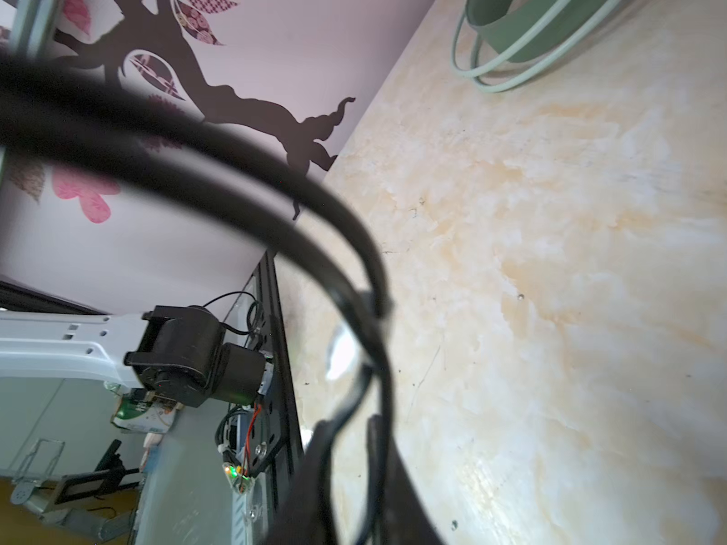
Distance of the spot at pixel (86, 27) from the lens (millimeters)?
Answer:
407 millimeters
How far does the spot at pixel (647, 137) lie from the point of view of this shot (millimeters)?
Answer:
173 millimeters
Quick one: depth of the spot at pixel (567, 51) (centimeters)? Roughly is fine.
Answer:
24 centimeters
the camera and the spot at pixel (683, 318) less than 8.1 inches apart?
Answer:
Yep
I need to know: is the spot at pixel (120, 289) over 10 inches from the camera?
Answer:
Yep
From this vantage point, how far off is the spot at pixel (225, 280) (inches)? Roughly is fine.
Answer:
26 inches
